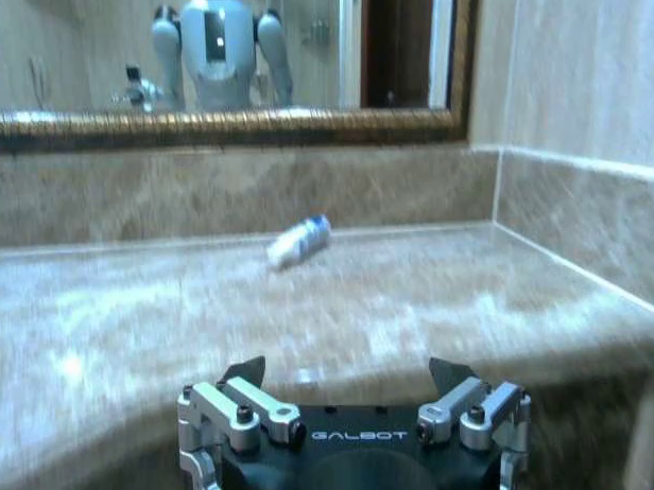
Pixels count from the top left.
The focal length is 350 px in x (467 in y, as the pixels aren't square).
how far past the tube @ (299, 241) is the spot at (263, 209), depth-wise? About 4 in.
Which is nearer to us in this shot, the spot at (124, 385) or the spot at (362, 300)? The spot at (124, 385).
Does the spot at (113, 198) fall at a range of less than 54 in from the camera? Yes.
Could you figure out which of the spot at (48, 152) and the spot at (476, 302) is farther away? The spot at (48, 152).
